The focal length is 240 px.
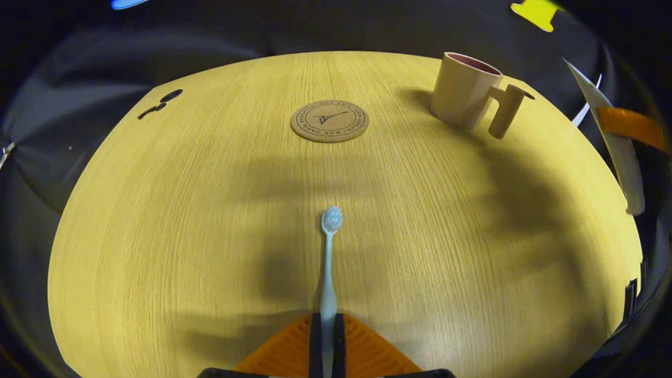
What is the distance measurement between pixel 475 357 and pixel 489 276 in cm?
7.7

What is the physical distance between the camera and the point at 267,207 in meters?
0.189

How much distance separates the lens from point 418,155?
0.778 ft

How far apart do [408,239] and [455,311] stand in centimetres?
7.6

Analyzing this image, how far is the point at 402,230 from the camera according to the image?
0.579 feet

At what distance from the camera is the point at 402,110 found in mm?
298

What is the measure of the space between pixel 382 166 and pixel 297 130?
108 mm

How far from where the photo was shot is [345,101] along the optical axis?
0.307m

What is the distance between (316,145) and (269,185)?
0.072 metres

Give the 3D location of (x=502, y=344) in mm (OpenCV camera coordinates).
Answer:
(137, 134, 107)

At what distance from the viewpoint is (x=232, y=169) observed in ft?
0.715

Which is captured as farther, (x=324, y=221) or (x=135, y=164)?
(x=135, y=164)

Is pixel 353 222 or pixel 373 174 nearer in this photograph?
pixel 353 222

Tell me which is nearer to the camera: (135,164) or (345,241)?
(345,241)

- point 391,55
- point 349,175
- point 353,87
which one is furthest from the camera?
point 391,55

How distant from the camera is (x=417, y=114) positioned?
0.964 ft

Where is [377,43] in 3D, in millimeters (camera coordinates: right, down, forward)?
(100, -404, 452)

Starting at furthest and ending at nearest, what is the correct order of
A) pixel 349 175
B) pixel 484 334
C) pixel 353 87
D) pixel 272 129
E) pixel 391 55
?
1. pixel 391 55
2. pixel 353 87
3. pixel 272 129
4. pixel 349 175
5. pixel 484 334

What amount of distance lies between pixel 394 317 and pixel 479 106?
0.277 metres

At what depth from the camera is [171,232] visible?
0.167m

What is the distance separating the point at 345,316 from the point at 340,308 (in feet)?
0.044

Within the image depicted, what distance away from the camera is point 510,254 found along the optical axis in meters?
0.160

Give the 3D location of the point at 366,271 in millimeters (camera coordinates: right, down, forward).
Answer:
(22, 66, 154)
